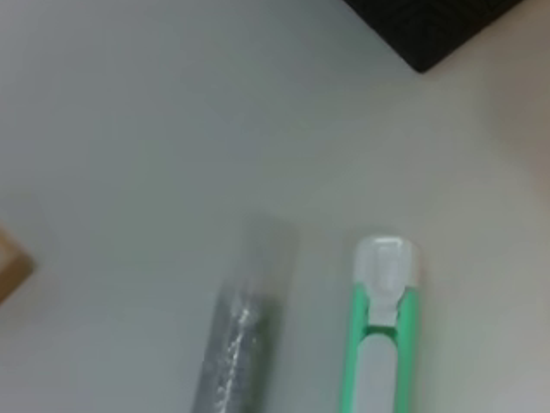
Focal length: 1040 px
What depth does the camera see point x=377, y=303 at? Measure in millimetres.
234

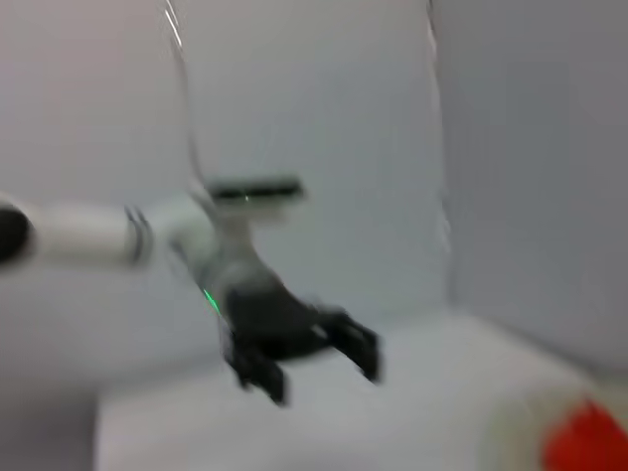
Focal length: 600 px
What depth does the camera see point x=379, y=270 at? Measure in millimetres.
1010

